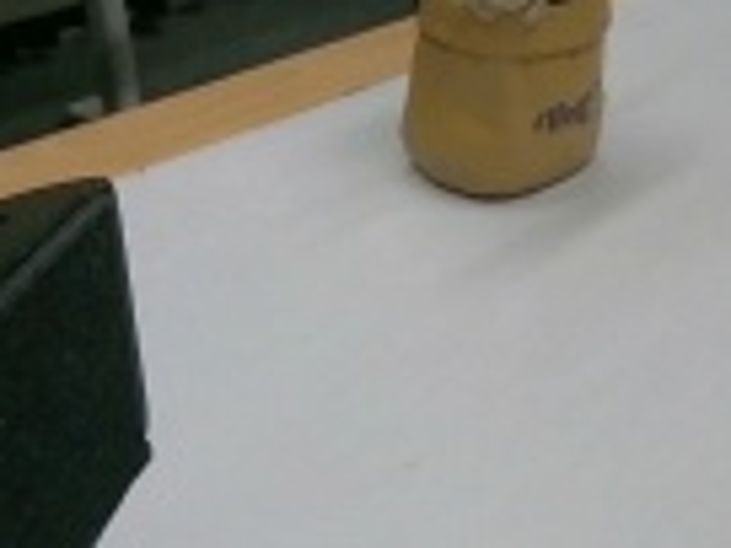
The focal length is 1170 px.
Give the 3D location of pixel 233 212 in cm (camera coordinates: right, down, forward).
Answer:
(-4.9, -2.4, 46.8)

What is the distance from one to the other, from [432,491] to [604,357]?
0.082 m

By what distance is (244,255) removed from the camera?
0.438 meters

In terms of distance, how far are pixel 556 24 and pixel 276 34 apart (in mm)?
2031

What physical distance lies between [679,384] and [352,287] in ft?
0.402

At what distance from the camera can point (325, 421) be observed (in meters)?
0.354

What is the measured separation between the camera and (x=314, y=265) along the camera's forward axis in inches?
16.98

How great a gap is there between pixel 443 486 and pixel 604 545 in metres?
0.049

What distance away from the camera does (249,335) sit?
1.297ft

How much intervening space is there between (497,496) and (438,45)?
0.645 feet

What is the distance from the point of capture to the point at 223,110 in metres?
0.588

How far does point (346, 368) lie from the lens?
37.7 cm

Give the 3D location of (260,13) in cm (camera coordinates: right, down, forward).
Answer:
(-20.9, -55.1, 254.3)

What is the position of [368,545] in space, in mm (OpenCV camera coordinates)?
(2, 71, 308)

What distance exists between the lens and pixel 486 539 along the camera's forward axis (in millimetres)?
307

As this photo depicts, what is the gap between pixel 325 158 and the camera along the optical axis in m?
0.505

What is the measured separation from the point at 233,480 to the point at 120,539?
0.111 ft

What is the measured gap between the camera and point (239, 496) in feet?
1.075
